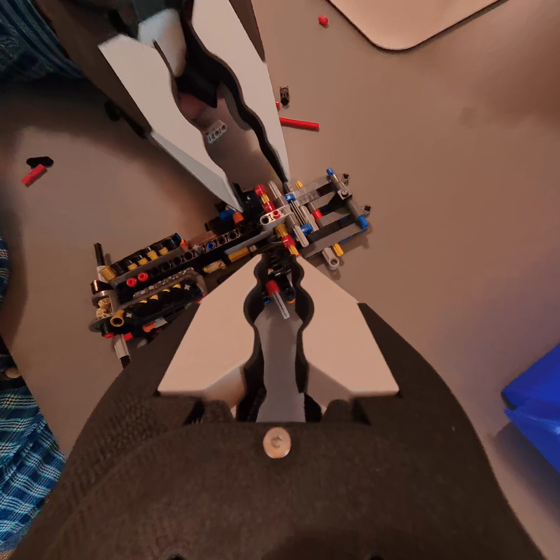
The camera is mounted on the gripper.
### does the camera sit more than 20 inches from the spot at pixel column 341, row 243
No.

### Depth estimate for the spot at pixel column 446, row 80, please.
8.3 inches.

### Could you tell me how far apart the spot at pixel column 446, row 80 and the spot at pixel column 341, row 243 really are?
7.3 inches.

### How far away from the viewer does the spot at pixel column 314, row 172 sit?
7.9 inches.

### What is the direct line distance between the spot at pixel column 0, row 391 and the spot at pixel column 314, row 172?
12.2 inches.

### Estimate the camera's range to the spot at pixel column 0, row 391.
7.3 inches.

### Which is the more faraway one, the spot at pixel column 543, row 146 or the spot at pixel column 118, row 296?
The spot at pixel column 543, row 146.

